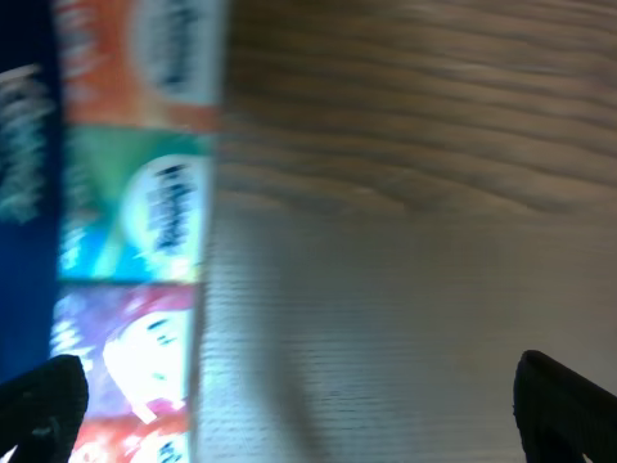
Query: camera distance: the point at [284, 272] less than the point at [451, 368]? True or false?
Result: true
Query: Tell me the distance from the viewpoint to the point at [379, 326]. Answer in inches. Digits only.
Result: 9.1
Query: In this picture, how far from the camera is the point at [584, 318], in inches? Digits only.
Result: 10.4
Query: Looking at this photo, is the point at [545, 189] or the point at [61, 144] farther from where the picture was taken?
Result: point at [545, 189]
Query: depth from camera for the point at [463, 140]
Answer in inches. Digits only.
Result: 8.4
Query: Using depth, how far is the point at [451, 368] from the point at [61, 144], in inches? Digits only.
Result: 9.1
